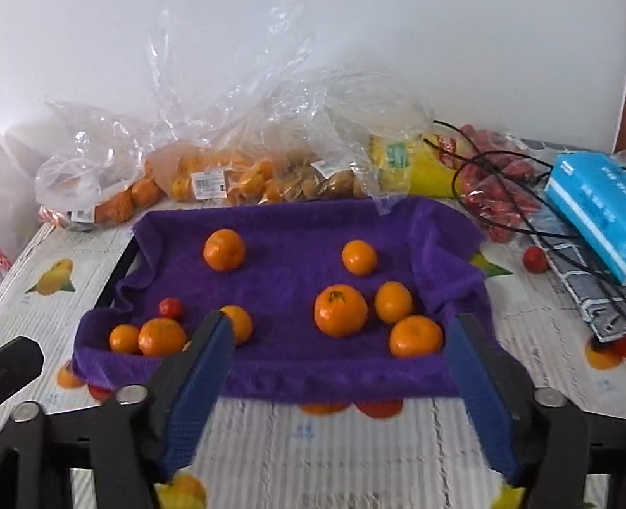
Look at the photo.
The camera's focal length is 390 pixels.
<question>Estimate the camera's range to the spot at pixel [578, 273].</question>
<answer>about 12.5 in</answer>
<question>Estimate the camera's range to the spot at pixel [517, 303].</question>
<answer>about 12.7 in</answer>
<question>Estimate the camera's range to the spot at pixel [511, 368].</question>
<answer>about 3.3 in</answer>
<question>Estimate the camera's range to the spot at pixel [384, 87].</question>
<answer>about 11.2 in</answer>
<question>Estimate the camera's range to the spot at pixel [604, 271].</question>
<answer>about 12.3 in</answer>
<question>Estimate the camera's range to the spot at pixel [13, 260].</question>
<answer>about 22.0 in</answer>
